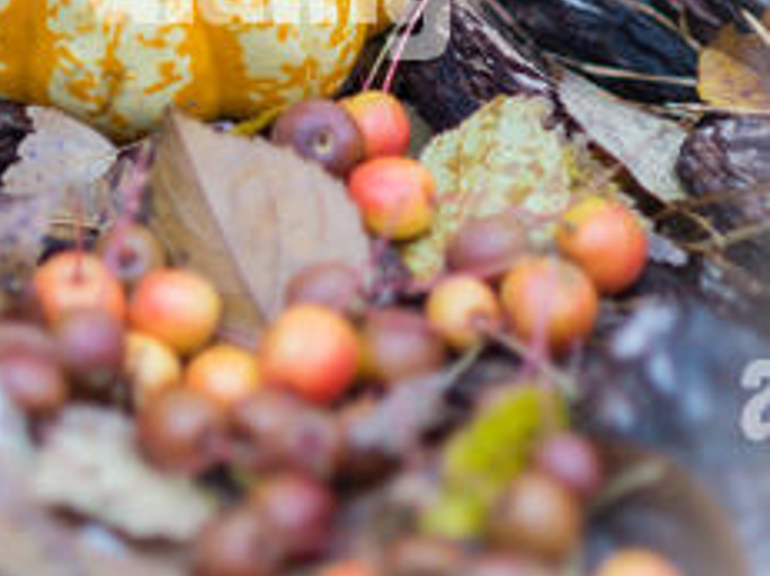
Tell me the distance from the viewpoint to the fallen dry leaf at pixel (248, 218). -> Maybe 31.9 cm.
